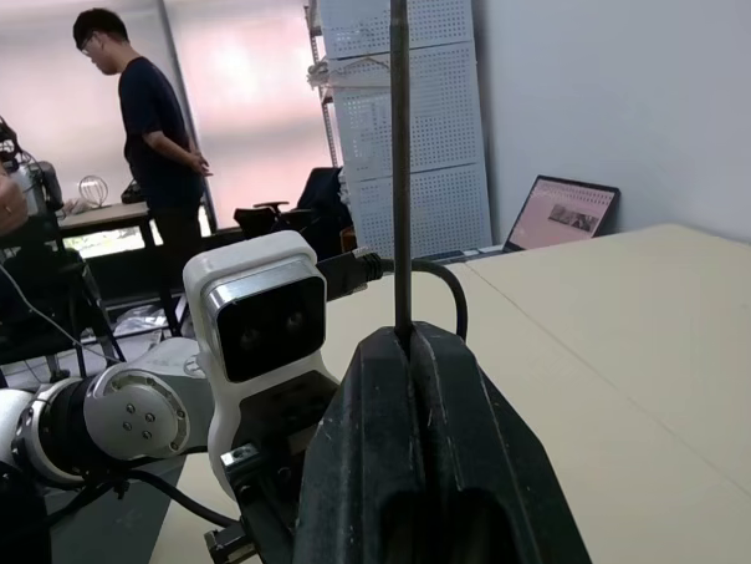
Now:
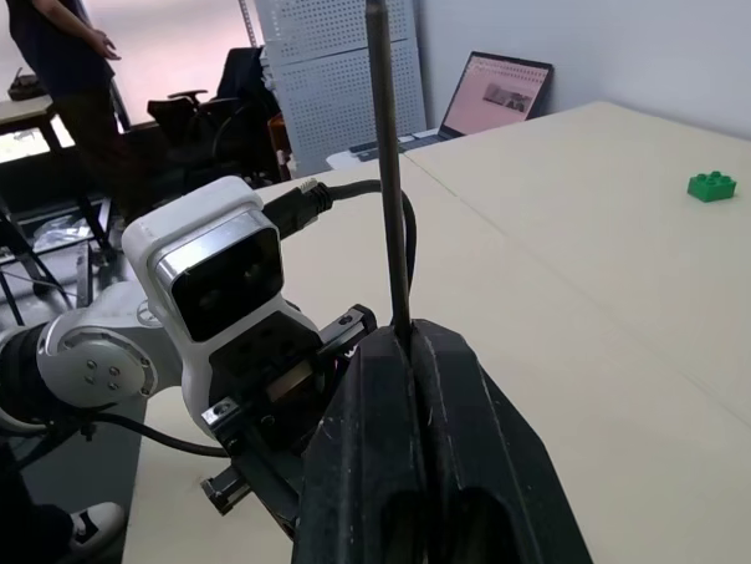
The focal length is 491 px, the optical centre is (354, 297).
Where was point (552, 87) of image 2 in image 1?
[619, 210]
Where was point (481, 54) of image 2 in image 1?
[547, 177]
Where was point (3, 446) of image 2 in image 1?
[40, 497]
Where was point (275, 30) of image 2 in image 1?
[354, 152]
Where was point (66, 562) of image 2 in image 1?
out of view
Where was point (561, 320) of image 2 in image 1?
[624, 437]
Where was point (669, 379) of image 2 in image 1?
out of view
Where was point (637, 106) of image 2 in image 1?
[709, 229]
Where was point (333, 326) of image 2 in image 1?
hidden
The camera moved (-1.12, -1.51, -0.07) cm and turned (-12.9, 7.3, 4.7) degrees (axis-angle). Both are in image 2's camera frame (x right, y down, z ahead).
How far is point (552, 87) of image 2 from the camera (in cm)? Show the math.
Same point in image 1: (619, 210)
Lens distortion: small
Corrected for the turn = (619, 210) rotated by (12.9, -7.3, -4.7) degrees = (546, 78)
Shift in y = 78 - 87 = -9 px, too small to triangulate
Estimated depth ~ 91.1 cm
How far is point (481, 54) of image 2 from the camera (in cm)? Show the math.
Same point in image 1: (547, 177)
Lens distortion: small
Corrected for the turn = (547, 177) rotated by (12.9, -7.3, -4.7) degrees = (476, 45)
Shift in y = 45 - 54 = -9 px, too small to triangulate
Estimated depth ~ 106.7 cm
